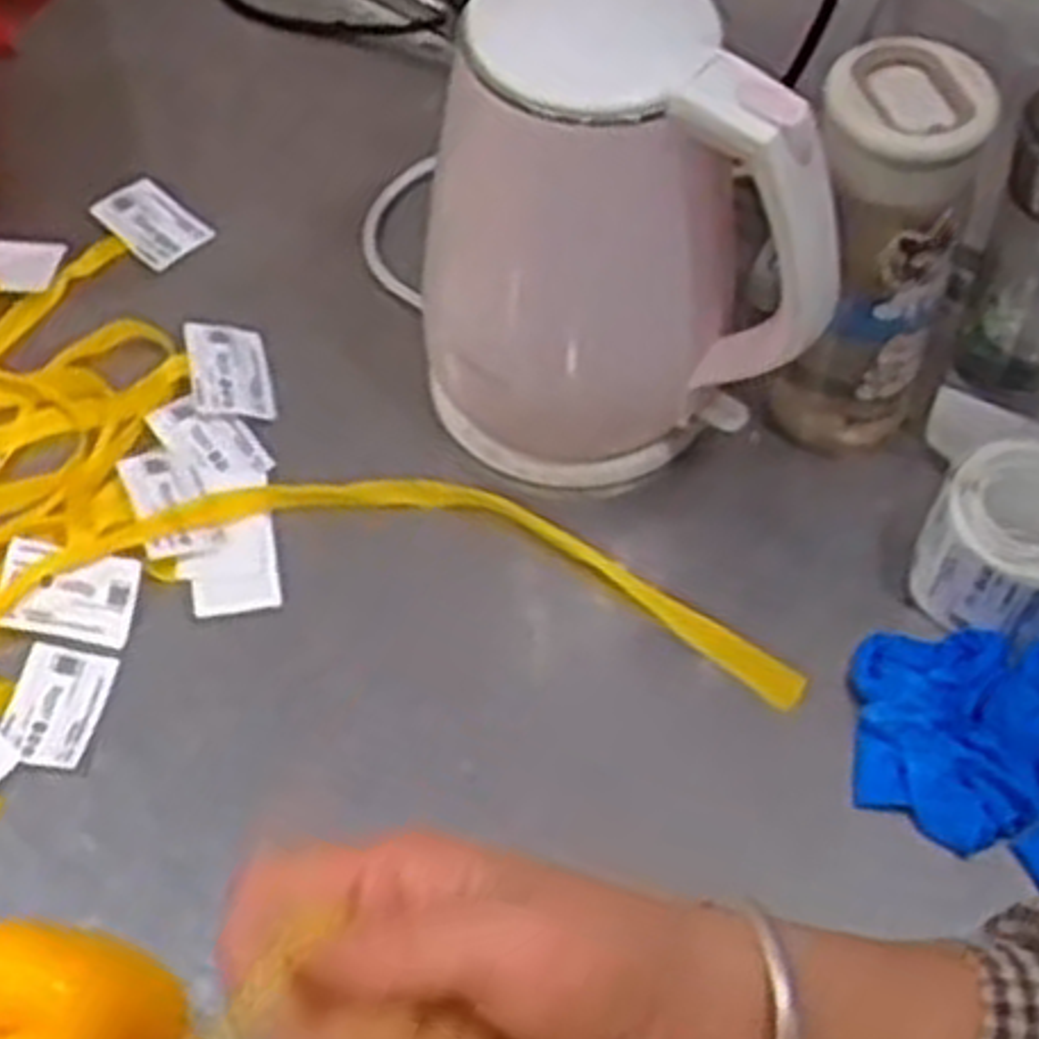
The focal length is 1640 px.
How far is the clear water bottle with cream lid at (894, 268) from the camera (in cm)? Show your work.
Edges: (929, 38), (805, 446)
True size: about 19.6 cm
Size in pixels = sqrt((929 - 805)^2 + (446 - 38)^2) = 426 px
Depth = focal length * true size / size in pixels = 1640 * 19.6 / 426 = 75.5 cm
